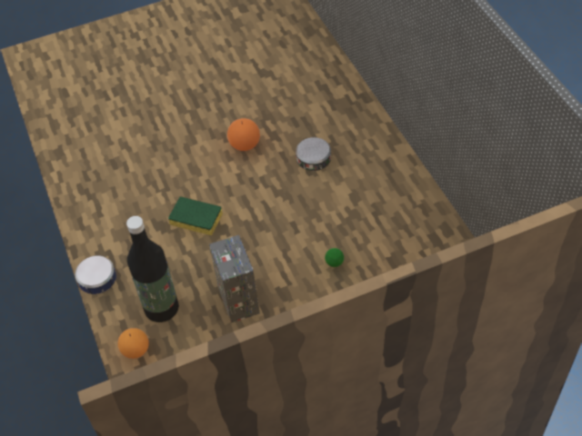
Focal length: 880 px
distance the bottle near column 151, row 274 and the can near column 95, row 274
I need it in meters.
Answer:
The distance separating the bottle near column 151, row 274 and the can near column 95, row 274 is roughly 0.24 m.
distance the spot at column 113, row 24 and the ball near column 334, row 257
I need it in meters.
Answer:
The distance separating the spot at column 113, row 24 and the ball near column 334, row 257 is roughly 1.05 m.
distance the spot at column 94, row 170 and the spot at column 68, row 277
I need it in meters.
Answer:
The distance separating the spot at column 94, row 170 and the spot at column 68, row 277 is roughly 0.99 m.
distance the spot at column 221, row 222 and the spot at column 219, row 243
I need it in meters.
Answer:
The distance separating the spot at column 221, row 222 and the spot at column 219, row 243 is roughly 0.25 m.
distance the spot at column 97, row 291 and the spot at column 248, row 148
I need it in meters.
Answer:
The distance separating the spot at column 97, row 291 and the spot at column 248, row 148 is roughly 0.51 m.
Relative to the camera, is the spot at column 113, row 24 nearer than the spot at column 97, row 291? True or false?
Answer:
false
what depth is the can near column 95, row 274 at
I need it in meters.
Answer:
The camera sees the can near column 95, row 274 at a depth of 1.91 m.
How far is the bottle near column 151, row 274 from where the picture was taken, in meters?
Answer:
Along the camera's viewing axis, the bottle near column 151, row 274 is 1.73 m out.
